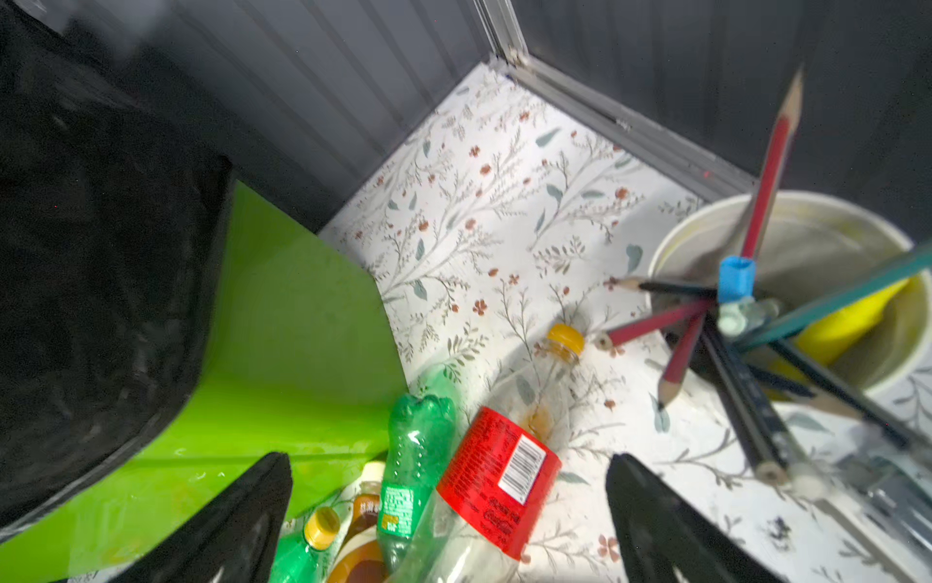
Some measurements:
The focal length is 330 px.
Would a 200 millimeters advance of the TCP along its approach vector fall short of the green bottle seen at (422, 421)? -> no
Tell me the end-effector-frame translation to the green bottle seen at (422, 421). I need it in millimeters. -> 21 millimeters left, 137 millimeters down, 140 millimeters forward
